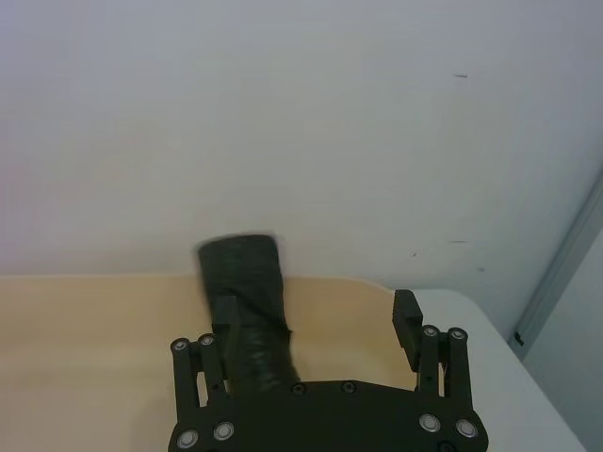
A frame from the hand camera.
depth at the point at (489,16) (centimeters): 28.8
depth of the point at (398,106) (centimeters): 31.7
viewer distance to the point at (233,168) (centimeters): 32.4
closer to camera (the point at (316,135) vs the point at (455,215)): point at (316,135)
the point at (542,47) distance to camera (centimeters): 30.7
